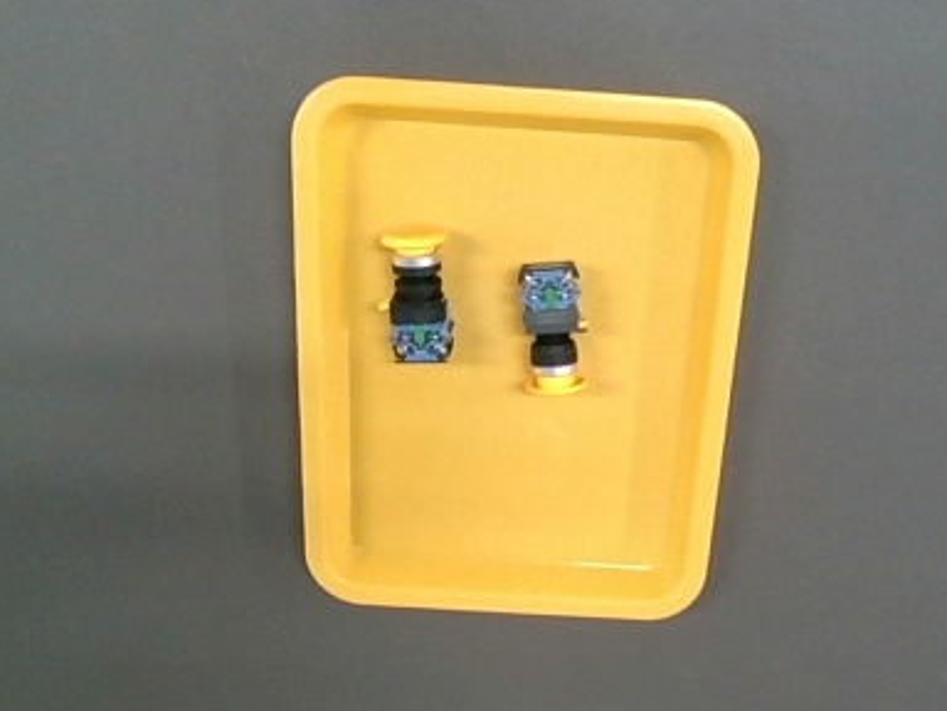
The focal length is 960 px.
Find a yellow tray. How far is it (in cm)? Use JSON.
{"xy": [496, 514], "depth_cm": 64.9}
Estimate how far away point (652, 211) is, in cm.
57.8
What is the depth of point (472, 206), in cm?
57.8
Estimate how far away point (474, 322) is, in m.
0.603
